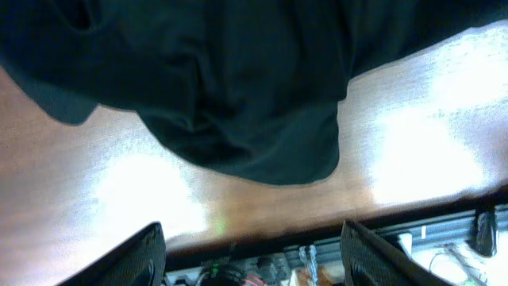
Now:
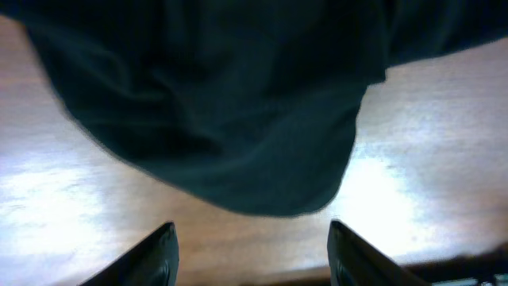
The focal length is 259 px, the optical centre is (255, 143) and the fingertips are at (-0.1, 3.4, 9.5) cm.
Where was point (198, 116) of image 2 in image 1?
[234, 136]
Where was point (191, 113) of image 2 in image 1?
[230, 135]
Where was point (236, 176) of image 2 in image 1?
[264, 165]
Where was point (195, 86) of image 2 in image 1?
[229, 119]
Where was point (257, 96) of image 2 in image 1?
[267, 118]
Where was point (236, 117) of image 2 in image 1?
[257, 133]
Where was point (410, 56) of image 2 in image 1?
[371, 66]
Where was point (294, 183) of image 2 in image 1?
[303, 163]
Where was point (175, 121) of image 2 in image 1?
[221, 140]
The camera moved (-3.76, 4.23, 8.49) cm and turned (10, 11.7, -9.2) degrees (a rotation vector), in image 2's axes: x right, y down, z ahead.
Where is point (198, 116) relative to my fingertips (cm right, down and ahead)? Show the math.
Match in image 1: (234, 136)
Lens distortion: small
With the camera's turn undone = (234, 136) rotated by (-10, -11.7, 9.2) degrees = (176, 174)
Shift in y = 174 - 116 = 58 px
Pixels from centre = 174 - 143 = 31 px
Depth = (focal length * move down - pixels from centre * move ahead) / shift = (259 * 4.23 - 31 * 8.49) / 58 = (1095.57 - 263.19) / 58 = 832.38 / 58 = 14.4 cm
Right of the camera = (x - centre x) * depth / focal length = (198 - 255) * 14.4 / 259 = -3.2 cm
Down from the camera = (y - centre y) * depth / focal length = (116 - 143) * 14.4 / 259 = -1.5 cm
From the fingertips = (right, down, depth) - fingertips = (-3.2, -1.5, 14.4) - (-0.1, 3.4, 9.5) = (-3.1, -4.9, 4.9) cm
Between the fingers? no
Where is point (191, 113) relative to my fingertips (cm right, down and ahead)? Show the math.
Match in image 1: (230, 135)
Lens distortion: small
With the camera's turn undone = (230, 135) rotated by (-10, -11.7, 9.2) degrees = (172, 173)
Shift in y = 173 - 113 = 60 px
Pixels from centre = 173 - 143 = 30 px
Depth = (focal length * move down - pixels from centre * move ahead) / shift = (259 * 4.23 - 30 * 8.49) / 60 = (1095.57 - 254.7) / 60 = 840.87 / 60 = 14.0 cm
Right of the camera = (x - centre x) * depth / focal length = (191 - 255) * 14.0 / 259 = -3.5 cm
Down from the camera = (y - centre y) * depth / focal length = (113 - 143) * 14.0 / 259 = -1.6 cm
From the fingertips = (right, down, depth) - fingertips = (-3.5, -1.6, 14.0) - (-0.1, 3.4, 9.5) = (-3.4, -5.0, 4.5) cm
Between the fingers? no
